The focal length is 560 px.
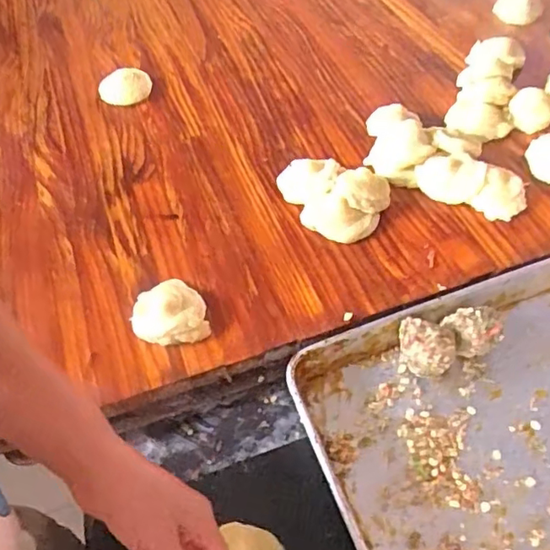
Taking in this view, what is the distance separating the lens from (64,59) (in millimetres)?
1009

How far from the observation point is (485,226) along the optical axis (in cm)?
71.0

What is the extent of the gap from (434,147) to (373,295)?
0.235m

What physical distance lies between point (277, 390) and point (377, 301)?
0.505 feet

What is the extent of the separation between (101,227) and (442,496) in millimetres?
522

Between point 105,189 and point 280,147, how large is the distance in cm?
26.0

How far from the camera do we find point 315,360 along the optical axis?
60.9cm

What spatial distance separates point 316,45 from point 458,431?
725 mm

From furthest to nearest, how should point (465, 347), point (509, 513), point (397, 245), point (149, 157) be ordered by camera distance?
point (149, 157)
point (397, 245)
point (465, 347)
point (509, 513)

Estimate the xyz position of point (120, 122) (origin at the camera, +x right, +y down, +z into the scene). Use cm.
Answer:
(-24.4, -24.0, 88.1)

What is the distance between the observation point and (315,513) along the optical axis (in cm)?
53.8

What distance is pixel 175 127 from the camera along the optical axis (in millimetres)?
863

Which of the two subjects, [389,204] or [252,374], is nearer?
[252,374]

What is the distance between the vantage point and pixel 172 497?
14.45 inches

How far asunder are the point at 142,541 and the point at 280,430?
272 millimetres

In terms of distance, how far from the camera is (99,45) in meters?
1.026

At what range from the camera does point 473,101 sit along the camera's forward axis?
84.5cm

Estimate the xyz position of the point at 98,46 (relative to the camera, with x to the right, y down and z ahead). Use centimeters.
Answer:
(-32.3, -41.7, 102.4)

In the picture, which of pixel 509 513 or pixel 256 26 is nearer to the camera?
pixel 509 513

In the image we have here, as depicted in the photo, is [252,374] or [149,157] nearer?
[252,374]

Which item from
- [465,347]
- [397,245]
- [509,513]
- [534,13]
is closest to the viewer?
[509,513]

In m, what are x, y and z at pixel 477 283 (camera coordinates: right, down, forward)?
(0.234, 0.009, 0.647)

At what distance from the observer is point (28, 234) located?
0.758 m
